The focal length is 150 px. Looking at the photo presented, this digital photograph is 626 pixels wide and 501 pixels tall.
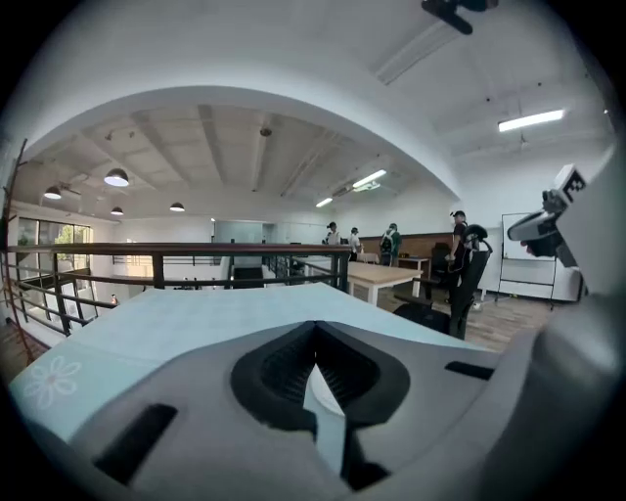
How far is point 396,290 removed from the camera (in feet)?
10.940

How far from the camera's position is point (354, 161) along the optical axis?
3831mm

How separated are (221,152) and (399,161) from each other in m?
4.514

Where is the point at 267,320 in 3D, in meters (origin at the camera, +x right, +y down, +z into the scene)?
(-0.141, 0.225, 0.429)

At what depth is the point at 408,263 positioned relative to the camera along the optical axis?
13.161 feet

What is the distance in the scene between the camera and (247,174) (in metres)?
4.870

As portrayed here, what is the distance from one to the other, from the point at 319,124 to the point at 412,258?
3770 mm

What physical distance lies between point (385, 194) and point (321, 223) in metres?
2.814

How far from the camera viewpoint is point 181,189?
14.427 ft

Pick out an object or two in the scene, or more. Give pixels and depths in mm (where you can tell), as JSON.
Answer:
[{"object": "dark railing", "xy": [176, 251], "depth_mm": 655}, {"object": "wooden table", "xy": [382, 276]}]

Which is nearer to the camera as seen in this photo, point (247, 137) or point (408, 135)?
point (408, 135)

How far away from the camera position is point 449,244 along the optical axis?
2.978 m

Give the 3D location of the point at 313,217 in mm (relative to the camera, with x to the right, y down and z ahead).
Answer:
(40, -1312, 6114)

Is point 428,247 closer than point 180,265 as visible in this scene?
Yes

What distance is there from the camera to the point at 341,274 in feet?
3.698

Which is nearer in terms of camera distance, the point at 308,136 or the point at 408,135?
the point at 408,135

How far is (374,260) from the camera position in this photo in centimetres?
497.7

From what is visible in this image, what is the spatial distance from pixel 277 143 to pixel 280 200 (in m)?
2.839
